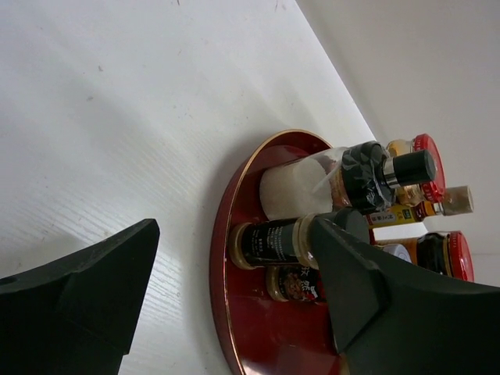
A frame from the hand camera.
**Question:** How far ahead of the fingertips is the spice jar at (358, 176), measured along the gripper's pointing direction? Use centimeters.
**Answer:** 7.2

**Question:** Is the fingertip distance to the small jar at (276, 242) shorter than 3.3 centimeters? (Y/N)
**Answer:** N

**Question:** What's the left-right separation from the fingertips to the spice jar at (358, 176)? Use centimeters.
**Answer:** right by 9.1

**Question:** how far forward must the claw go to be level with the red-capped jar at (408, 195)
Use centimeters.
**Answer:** 9.0

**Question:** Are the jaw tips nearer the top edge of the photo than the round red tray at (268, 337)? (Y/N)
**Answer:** Y

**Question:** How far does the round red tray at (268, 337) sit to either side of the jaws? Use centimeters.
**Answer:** right by 2.6

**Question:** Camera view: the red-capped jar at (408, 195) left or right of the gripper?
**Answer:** right

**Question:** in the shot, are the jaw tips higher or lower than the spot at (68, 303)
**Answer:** higher

